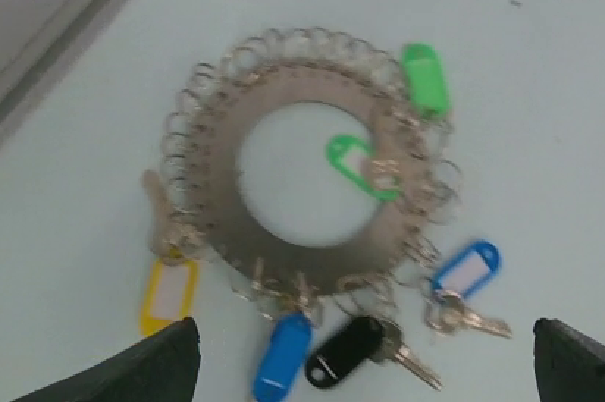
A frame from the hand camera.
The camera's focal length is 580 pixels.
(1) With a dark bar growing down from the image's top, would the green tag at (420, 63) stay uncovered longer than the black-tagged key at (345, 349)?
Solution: no
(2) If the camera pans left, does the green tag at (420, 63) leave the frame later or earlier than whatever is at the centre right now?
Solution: earlier
